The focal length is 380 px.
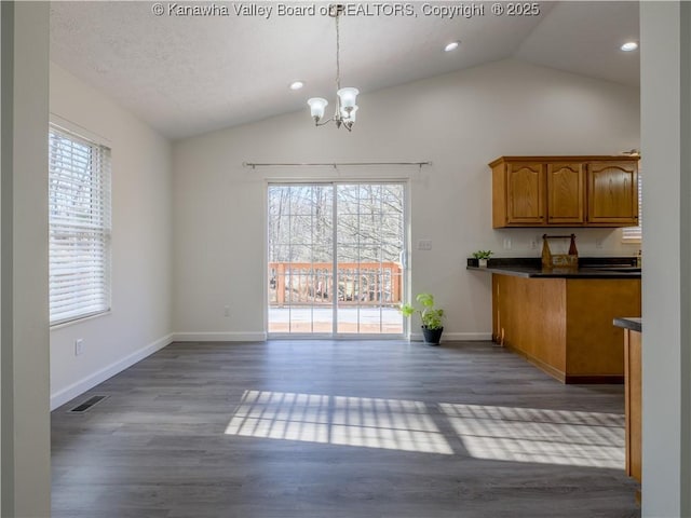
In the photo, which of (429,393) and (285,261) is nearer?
(429,393)

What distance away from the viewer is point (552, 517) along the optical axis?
5.19 feet

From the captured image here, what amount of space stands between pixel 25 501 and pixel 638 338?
2.21 metres

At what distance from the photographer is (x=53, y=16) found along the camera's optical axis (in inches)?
90.2

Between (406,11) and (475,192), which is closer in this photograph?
(406,11)

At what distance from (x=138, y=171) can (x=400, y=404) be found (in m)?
3.46

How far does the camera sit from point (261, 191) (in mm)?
4859

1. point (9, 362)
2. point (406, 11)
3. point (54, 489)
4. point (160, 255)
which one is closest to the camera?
point (9, 362)

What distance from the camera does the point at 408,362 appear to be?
390 centimetres

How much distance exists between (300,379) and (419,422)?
1.24 m

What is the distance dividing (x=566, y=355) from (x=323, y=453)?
231cm

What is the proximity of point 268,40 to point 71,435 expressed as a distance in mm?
3141

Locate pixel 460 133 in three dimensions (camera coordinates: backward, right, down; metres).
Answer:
(-4.85, 1.46, -1.59)

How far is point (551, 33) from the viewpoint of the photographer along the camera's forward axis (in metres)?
4.13

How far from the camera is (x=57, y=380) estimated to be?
9.14 ft

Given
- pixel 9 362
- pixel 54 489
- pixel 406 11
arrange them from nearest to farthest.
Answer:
pixel 9 362, pixel 54 489, pixel 406 11

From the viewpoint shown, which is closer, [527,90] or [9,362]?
[9,362]

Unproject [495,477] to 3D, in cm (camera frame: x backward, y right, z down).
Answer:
(-185, 72, 106)

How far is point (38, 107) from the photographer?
39.5 inches

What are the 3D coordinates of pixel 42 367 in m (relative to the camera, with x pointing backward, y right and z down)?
(-1.02, -0.81, 0.29)

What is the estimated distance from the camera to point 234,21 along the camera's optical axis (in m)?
2.81

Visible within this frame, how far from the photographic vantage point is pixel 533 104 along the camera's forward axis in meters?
4.86

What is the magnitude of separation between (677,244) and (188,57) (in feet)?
11.1
